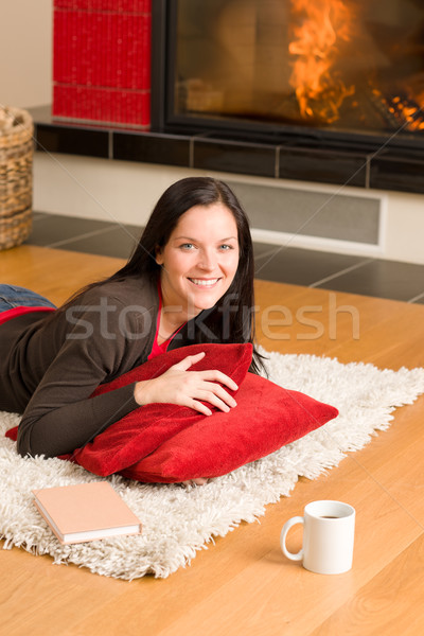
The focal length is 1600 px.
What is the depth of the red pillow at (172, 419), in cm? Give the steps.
Opposite edges: (74, 463), (250, 344)
Real size ≈ 37.4 cm
Size in the image = √((250 − 74)² + (463 − 344)²) = 212 px
Distance = focal length × real size ÷ size in the image = 1600 × 37.4 ÷ 212 = 282.3 cm
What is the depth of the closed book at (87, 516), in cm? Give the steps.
Opposite edges: (33, 492), (139, 532)
Real size ≈ 18.6 cm
Size in the image = √((139 − 33)² + (532 − 492)²) = 113 px
Distance = focal length × real size ÷ size in the image = 1600 × 18.6 ÷ 113 = 263.4 cm
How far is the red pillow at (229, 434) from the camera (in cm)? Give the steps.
Opposite edges: (122, 474), (337, 410)
Real size ≈ 39.5 cm
Size in the image = √((337 − 122)² + (474 − 410)²) = 224 px
Distance = focal length × real size ÷ size in the image = 1600 × 39.5 ÷ 224 = 282.1 cm
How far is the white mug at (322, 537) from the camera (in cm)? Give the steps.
Opposite edges: (280, 537), (354, 537)
Real size ≈ 11.9 cm
Size in the image = 354 − 280 = 74 px
Distance = focal length × real size ÷ size in the image = 1600 × 11.9 ÷ 74 = 257.3 cm
